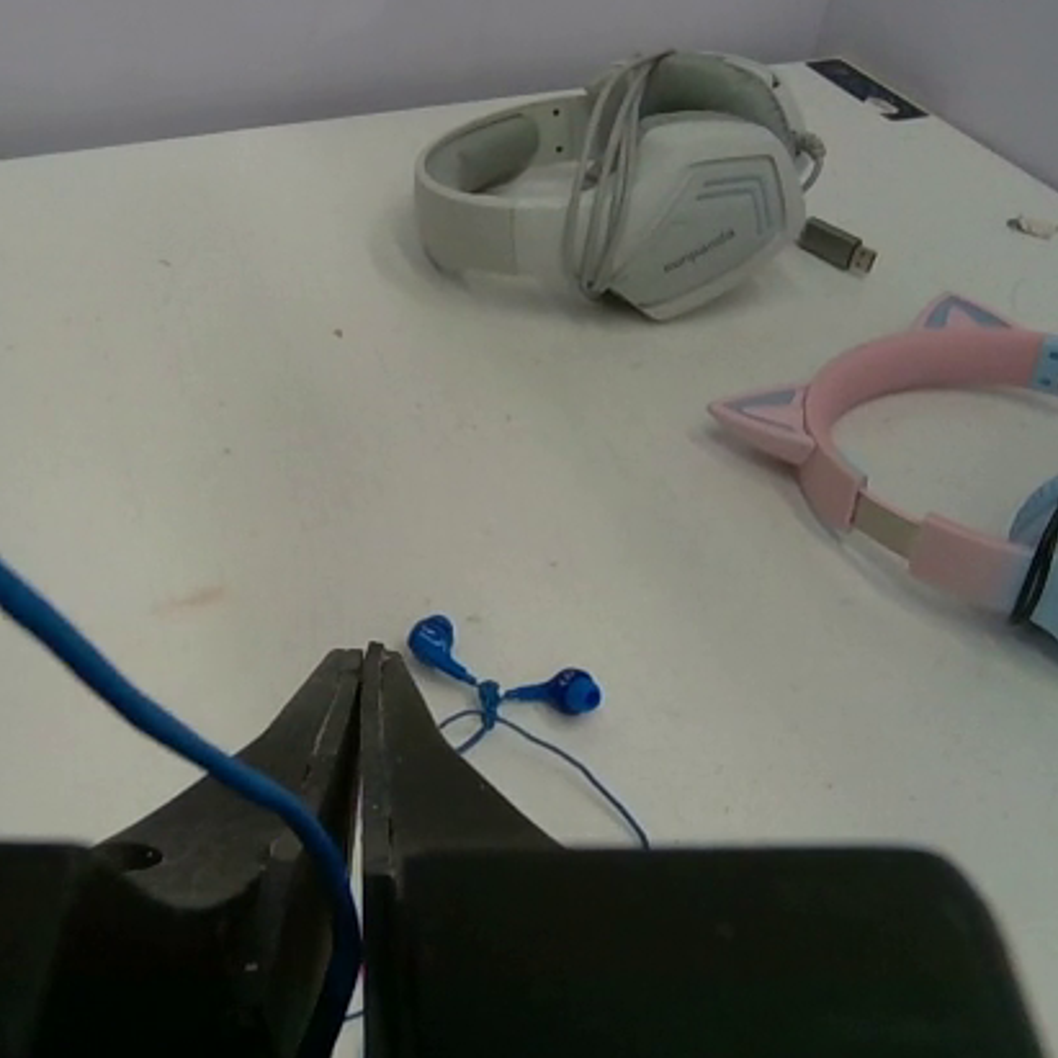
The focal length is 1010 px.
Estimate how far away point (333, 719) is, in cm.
11.2
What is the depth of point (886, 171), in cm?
66.2
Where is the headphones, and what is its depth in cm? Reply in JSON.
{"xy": [688, 148], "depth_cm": 47.3}
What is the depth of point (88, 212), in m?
0.602
